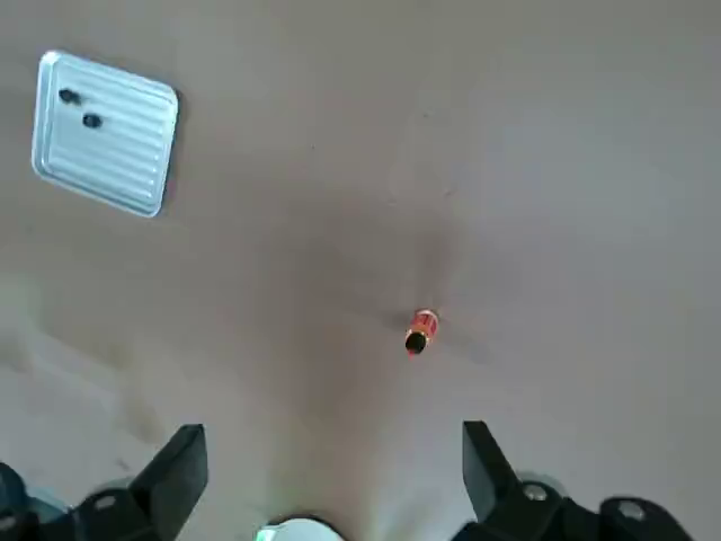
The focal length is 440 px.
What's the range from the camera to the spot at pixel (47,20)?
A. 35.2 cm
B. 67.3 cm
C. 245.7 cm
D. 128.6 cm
B
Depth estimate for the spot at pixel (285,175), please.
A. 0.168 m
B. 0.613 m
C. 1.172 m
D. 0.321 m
B
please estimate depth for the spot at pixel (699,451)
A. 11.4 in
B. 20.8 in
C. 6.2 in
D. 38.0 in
B
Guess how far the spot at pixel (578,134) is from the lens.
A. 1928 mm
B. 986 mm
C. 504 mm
C
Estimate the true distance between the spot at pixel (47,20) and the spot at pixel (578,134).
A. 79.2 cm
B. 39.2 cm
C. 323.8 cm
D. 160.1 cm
A
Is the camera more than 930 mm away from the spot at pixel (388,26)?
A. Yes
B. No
B
